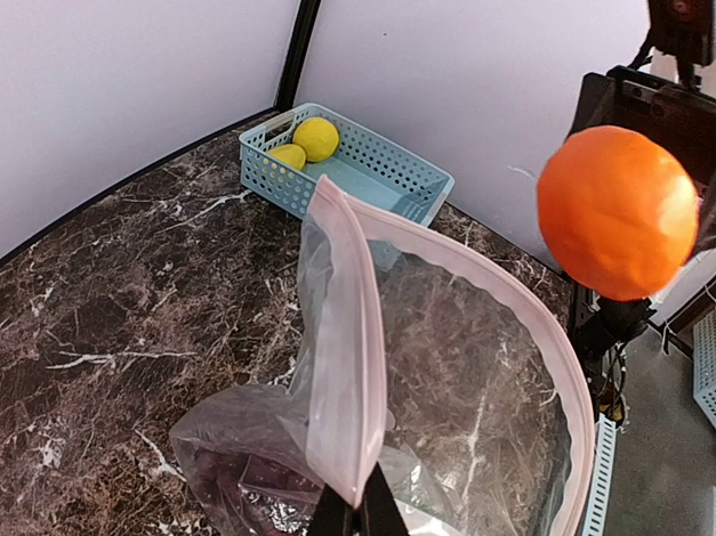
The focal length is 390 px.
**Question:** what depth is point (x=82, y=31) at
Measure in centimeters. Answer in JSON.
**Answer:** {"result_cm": 32.7}

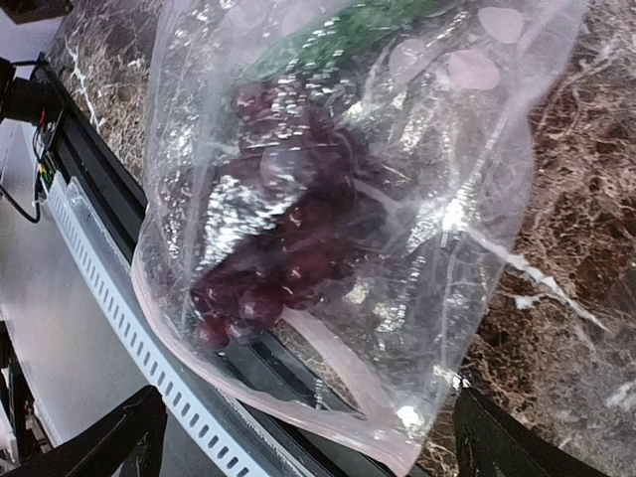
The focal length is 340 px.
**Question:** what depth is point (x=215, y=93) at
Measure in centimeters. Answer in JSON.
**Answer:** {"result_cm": 21.0}

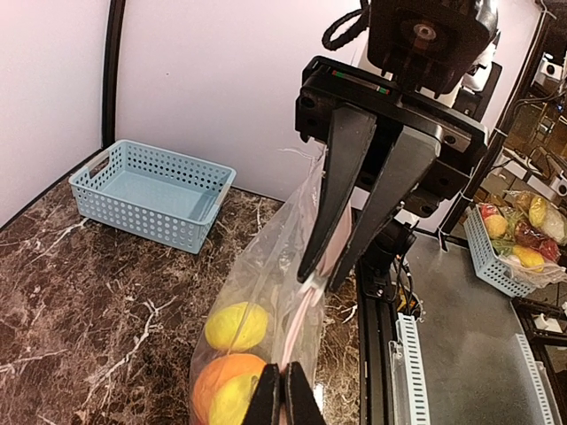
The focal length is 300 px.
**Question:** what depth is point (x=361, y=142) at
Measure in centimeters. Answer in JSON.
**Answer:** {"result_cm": 12.4}

